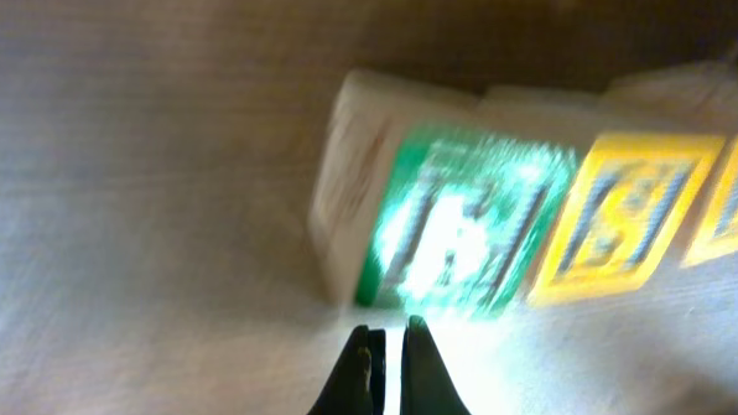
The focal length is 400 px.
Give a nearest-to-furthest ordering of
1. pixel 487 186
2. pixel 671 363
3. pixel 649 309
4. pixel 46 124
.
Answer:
1. pixel 46 124
2. pixel 487 186
3. pixel 649 309
4. pixel 671 363

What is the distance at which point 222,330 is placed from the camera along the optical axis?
0.095 m

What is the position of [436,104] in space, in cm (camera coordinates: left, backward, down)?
(-1.4, -8.3, -2.1)

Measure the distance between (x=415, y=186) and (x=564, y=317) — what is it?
0.089 meters

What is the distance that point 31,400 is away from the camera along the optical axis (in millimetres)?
88

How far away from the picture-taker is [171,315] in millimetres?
89

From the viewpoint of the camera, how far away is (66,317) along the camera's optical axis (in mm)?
82

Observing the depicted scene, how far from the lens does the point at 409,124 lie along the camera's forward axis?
0.078 meters

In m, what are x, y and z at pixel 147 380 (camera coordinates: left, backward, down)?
(0.052, -0.095, 0.041)

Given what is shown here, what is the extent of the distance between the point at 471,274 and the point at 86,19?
89 millimetres

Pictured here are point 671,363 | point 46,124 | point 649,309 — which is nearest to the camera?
point 46,124

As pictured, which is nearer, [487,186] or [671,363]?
[487,186]

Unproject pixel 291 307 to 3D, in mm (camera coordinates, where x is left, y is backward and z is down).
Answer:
(19, -97, 24)

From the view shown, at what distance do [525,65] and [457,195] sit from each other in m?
0.032

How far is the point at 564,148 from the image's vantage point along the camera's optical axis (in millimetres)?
87

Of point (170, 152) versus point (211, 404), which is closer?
point (170, 152)

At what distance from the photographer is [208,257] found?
8.5 centimetres

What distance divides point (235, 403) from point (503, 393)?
0.310ft

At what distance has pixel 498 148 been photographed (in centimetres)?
8.2

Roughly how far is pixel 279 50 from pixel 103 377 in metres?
0.081

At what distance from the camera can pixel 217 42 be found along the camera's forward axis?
0.067m

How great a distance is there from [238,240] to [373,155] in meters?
0.034

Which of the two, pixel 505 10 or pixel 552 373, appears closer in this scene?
pixel 505 10
